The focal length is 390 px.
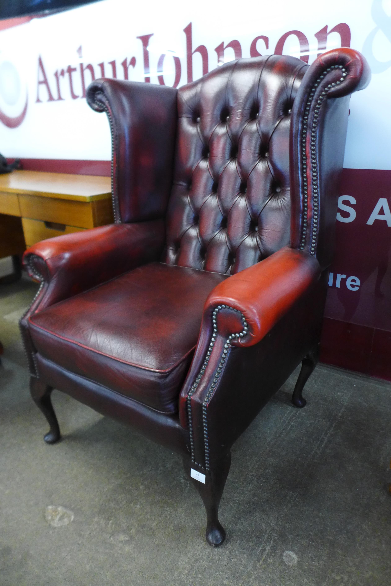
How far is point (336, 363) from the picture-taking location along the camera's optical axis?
1716mm

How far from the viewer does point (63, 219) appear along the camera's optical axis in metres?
1.76

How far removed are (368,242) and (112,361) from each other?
1.10 m

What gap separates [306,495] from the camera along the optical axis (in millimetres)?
1147

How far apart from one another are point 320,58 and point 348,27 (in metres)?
0.61

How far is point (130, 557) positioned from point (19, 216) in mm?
1868

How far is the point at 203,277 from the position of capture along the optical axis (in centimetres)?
138

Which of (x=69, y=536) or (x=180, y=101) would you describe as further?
(x=180, y=101)

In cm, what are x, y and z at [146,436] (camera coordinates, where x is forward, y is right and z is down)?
(104, -13, 39)

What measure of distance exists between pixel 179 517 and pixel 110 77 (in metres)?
1.77

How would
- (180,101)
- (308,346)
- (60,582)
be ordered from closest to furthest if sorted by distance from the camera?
(60,582)
(308,346)
(180,101)

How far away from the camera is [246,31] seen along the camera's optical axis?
5.06ft

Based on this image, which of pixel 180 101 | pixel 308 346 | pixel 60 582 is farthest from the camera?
pixel 180 101

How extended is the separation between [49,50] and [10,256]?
55.3 inches

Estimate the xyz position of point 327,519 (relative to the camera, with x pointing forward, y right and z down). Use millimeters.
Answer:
(1072, 364, 627)

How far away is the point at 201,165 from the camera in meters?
1.51

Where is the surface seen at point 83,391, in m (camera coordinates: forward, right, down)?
(1.13, -0.33, 0.29)

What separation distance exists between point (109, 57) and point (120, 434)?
1.83 m

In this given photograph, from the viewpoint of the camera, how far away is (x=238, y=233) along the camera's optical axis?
141 centimetres

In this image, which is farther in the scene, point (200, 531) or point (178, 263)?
point (178, 263)

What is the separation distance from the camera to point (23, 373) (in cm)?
179

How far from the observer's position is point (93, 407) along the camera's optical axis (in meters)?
1.15
